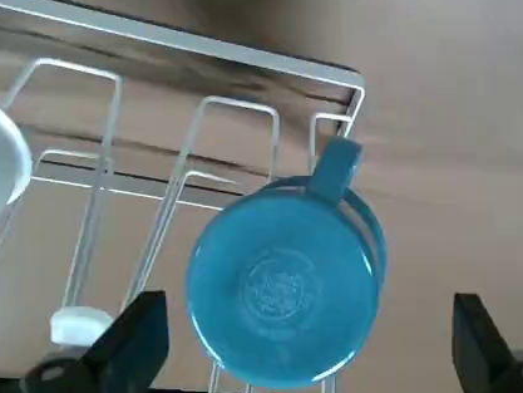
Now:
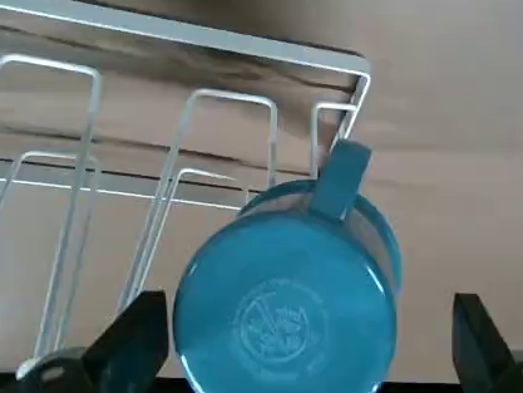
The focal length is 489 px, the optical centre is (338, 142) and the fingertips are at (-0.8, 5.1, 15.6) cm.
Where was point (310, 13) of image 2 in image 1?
[312, 31]
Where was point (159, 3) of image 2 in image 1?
[175, 16]
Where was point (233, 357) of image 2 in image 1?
[236, 313]
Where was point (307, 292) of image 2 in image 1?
[302, 260]
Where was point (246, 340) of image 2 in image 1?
[248, 300]
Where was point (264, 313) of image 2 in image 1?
[264, 277]
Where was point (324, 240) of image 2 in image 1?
[318, 215]
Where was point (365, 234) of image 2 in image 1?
[354, 217]
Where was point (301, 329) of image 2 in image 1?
[297, 292]
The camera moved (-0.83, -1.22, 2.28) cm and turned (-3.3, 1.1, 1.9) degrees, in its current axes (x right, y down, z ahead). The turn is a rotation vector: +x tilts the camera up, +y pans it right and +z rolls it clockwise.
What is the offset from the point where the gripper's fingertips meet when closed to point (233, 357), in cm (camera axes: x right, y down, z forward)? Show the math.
Same point in image 1: (236, 313)
Lens distortion: small
Without the rotation = (236, 313) rotated by (3.3, -1.1, -1.9) degrees = (233, 286)
Disparity in y = 286 - 357 = -71 px
Pixels from centre = 286 - 142 = 144 px
Depth = (focal length · move down - pixels from centre · move ahead) / disparity = (489 · (-1.22) - 144 · 2.28) / (-71) = (-596.58 - 328.32) / (-71) = -924.9 / (-71) = 13.0 cm
Right of the camera = (x - centre x) · depth / focal length = (233 - 338) · 13.0 / 489 = -2.8 cm
Down from the camera = (y - centre y) · depth / focal length = (357 - 142) · 13.0 / 489 = 5.7 cm
Offset = (right, down, depth) - fingertips = (-2.8, 5.7, 13.0) - (-0.8, 5.1, 15.6) = (-2.0, 0.6, -2.6) cm
Would the fingertips close on that exact spot? maybe
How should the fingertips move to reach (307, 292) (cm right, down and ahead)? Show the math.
Same point in image 1: (302, 260)
Lens distortion: small
Without the rotation = (302, 260) rotated by (3.3, -1.1, -1.9) degrees = (296, 232)
Disparity in y = 232 - 292 = -60 px
Pixels from centre = 232 - 142 = 90 px
Depth = (focal length · move down - pixels from centre · move ahead) / disparity = (489 · (-1.22) - 90 · 2.28) / (-60) = (-596.58 - 205.2) / (-60) = -801.78 / (-60) = 13.4 cm
Right of the camera = (x - centre x) · depth / focal length = (307 - 338) · 13.4 / 489 = -0.8 cm
Down from the camera = (y - centre y) · depth / focal length = (292 - 142) · 13.4 / 489 = 4.1 cm
Offset = (right, down, depth) - fingertips = (-0.8, 4.1, 13.4) - (-0.8, 5.1, 15.6) = (0.0, -1.0, -2.2) cm
Would the fingertips close on that exact spot? maybe
